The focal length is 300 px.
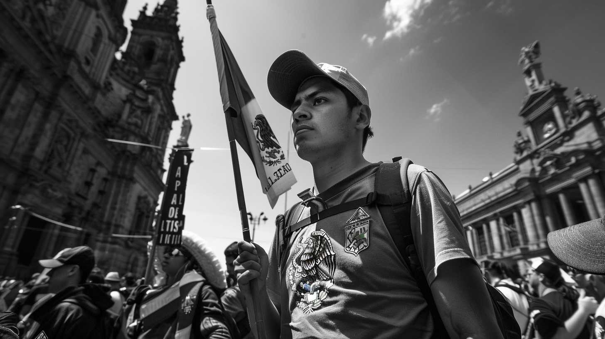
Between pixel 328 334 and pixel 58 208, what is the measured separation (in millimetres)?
22119

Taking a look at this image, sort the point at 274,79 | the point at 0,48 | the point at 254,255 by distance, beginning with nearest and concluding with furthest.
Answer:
the point at 254,255
the point at 274,79
the point at 0,48

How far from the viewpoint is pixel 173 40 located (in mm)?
33219

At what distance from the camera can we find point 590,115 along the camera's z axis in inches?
890

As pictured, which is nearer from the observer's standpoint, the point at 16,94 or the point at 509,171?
the point at 16,94

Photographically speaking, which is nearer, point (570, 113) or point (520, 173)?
point (570, 113)

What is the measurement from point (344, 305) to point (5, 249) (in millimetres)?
19079

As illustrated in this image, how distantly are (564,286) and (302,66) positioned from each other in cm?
458

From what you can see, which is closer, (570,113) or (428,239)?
(428,239)

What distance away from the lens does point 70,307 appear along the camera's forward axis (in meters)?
2.68

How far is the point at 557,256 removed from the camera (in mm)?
1648

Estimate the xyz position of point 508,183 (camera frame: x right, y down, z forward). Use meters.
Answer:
(21.76, 1.47, 31.30)

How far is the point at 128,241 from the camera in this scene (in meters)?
24.8

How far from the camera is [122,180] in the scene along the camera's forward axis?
82.9 ft

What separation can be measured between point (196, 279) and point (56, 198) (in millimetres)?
18867

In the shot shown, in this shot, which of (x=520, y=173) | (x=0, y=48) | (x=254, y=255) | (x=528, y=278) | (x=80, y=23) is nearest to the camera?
(x=254, y=255)

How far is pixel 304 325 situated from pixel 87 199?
25.7 meters

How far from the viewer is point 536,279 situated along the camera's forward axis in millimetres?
4832

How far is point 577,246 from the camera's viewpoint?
5.07 feet

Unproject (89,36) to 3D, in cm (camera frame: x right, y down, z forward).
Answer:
(-1453, -911, 2025)

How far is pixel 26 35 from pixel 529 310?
20.9 meters

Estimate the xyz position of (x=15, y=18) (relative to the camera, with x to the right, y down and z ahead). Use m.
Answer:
(-12.94, -6.84, 13.38)

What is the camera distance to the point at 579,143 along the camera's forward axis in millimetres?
23359
